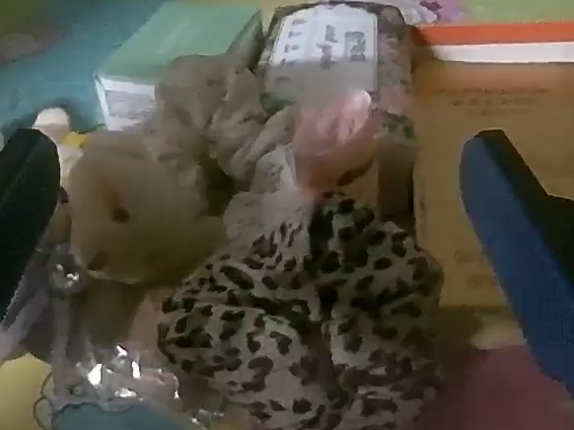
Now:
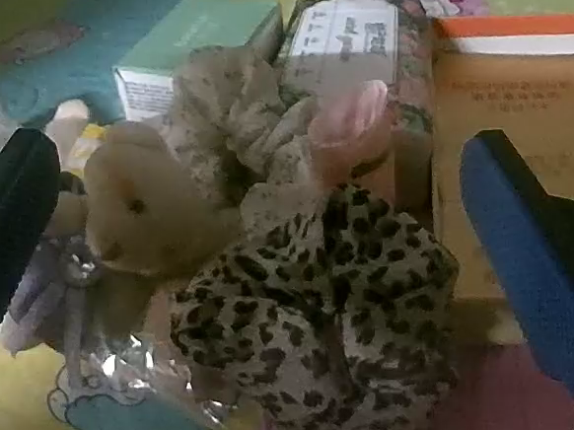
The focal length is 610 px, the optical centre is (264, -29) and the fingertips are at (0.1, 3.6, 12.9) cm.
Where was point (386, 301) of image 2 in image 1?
[373, 308]
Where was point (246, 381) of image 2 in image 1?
[234, 389]
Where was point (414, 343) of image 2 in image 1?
[401, 349]
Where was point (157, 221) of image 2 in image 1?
[141, 230]
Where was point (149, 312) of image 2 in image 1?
[135, 320]
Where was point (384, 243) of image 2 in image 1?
[370, 251]
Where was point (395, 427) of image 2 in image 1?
out of view
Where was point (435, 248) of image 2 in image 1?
[420, 255]
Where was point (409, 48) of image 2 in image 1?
[389, 56]
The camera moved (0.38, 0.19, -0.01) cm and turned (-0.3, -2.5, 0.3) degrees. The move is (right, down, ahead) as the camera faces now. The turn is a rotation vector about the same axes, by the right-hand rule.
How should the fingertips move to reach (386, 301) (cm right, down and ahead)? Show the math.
Match in image 1: (373, 308)
Lens distortion: large, but it mostly cancels out here
With the camera's turn undone = (373, 308) rotated by (0.3, 2.5, -0.3) degrees = (402, 306)
Disparity in x = 402 − 386 = 16 px
Pixels from centre = 402 − 264 = 138 px
Depth = (focal length × move right − pixels from centre × move ahead) ÷ disparity = (610 × 0.38 − 138 × (-0.01)) ÷ 16 = (231.8 − (-1.38)) ÷ 16 = 233.18 ÷ 16 = 14.6 cm
Right of the camera ≈ 3.3 cm
Down from the camera ≈ 9.0 cm
From the fingertips = (right, down, depth) − fingertips = (3.3, 9.0, 14.6) − (0.1, 3.6, 12.9) = (3.2, 5.4, 1.7) cm
Is that point where the fingertips would close? no
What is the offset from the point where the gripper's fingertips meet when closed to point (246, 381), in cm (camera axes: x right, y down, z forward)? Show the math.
Match in image 1: (234, 389)
Lens distortion: too large to triangulate
Estimated depth ≈ 15.2 cm
Right of the camera ≈ -0.6 cm
Down from the camera ≈ 12.3 cm
From the fingertips = (right, down, depth) − fingertips = (-0.6, 12.3, 15.2) − (0.1, 3.6, 12.9) = (-0.7, 8.7, 2.3) cm
Is that point where the fingertips would close? no
